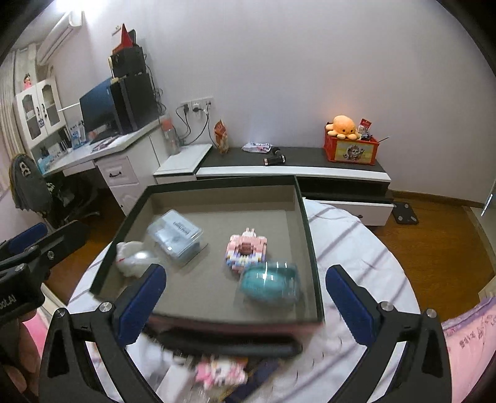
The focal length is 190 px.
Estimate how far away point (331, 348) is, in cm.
15.5
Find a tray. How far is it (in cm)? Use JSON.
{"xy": [303, 218], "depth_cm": 24.6}
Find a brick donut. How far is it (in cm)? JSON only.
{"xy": [246, 253], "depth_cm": 24.0}
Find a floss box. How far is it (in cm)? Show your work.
Location: (175, 237)
Edges: (162, 250), (191, 221)
Apparent span = √((191 − 162)² + (250 − 221)²) = 41 px
Actual span ≈ 6.0 cm
Depth = focal length × actual span / apparent span = 190 × 6.0 / 41 = 27.8 cm
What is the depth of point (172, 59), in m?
0.90
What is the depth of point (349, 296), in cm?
7.7
